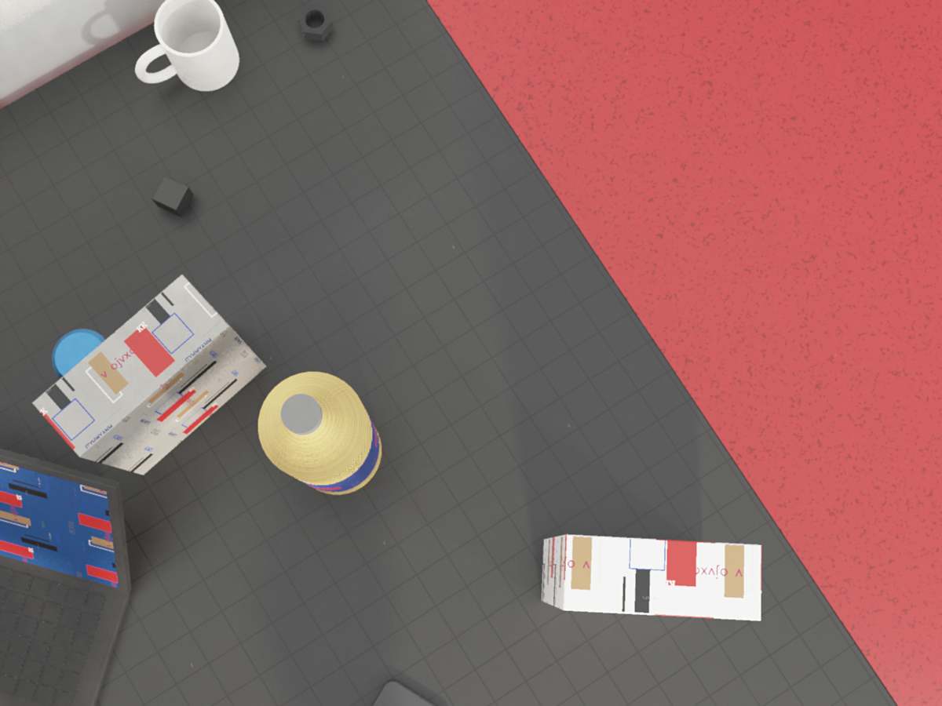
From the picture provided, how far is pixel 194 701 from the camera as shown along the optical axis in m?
1.163

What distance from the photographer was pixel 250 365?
1.166 m

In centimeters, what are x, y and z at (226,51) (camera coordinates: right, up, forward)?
(-24.8, 30.7, 121.9)

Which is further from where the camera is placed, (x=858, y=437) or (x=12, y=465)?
(x=858, y=437)

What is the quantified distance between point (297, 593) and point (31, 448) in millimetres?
305

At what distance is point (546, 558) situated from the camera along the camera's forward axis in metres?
1.151

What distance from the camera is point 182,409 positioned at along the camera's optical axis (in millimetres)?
1112

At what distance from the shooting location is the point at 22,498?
1075mm

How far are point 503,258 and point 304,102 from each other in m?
0.270

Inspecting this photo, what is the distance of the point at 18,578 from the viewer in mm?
1167

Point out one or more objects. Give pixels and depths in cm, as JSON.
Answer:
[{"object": "bottle", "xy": [319, 433], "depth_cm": 92.6}, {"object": "box", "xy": [150, 382], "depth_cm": 100.1}]

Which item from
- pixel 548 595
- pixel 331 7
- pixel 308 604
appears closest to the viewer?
pixel 548 595

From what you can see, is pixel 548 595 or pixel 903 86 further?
pixel 903 86

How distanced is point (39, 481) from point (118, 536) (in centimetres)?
8.9

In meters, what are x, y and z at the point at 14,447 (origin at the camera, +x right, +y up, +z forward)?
(-0.457, -0.095, 1.201)

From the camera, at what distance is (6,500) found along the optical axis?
3.558ft

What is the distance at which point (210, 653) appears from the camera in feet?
3.842

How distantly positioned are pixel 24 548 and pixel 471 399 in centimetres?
45.4
